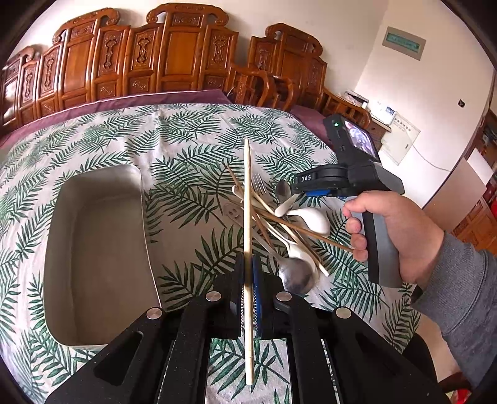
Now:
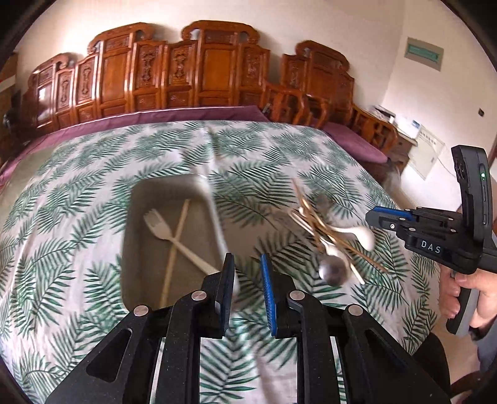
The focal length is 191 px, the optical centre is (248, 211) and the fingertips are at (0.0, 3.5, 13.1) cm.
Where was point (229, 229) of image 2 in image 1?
[166, 229]
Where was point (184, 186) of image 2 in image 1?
[114, 179]
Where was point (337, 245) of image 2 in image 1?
[299, 244]
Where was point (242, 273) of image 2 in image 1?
[180, 285]
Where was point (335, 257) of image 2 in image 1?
[299, 260]
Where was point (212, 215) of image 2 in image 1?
[142, 214]
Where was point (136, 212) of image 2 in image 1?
[66, 214]
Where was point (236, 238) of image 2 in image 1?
[175, 239]
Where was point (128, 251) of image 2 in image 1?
[52, 261]
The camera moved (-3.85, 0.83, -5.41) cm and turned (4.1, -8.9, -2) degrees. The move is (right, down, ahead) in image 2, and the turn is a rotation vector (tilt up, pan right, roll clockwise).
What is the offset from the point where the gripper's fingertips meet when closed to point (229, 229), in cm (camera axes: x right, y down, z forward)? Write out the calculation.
Match in image 1: (166, 229)
Lens distortion: too large to triangulate
Depth ≈ 29.0 cm
Right of the camera = (x - centre x) × depth / focal length = (229 - 248) × 29.0 / 191 = -2.9 cm
Down from the camera = (y - centre y) × depth / focal length = (229 - 211) × 29.0 / 191 = 2.7 cm
Offset = (right, down, depth) - fingertips = (-2.9, 2.7, 29.0) - (0.0, 3.5, 13.1) = (-2.9, -0.8, 15.9) cm
Between the fingers? no
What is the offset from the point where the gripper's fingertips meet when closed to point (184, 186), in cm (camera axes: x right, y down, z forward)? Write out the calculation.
Match in image 1: (114, 179)
Lens distortion: too large to triangulate
Depth ≈ 29.2 cm
Right of the camera ≈ -10.3 cm
Down from the camera ≈ -4.0 cm
Offset = (right, down, depth) - fingertips = (-10.3, -4.0, 29.2) - (0.0, 3.5, 13.1) = (-10.3, -7.5, 16.1) cm
Between the fingers? no
